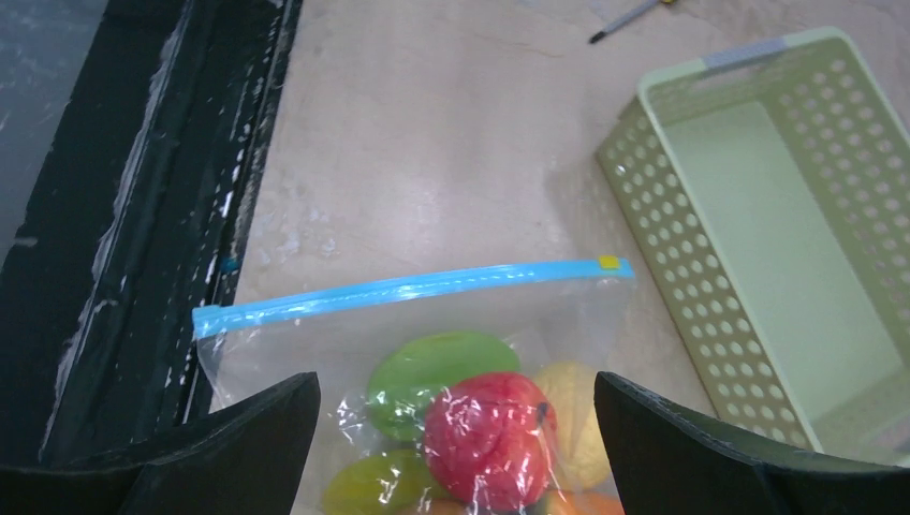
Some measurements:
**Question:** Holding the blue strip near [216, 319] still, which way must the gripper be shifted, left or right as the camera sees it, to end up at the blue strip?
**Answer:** Left.

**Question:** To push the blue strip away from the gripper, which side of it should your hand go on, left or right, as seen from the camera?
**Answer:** Right.

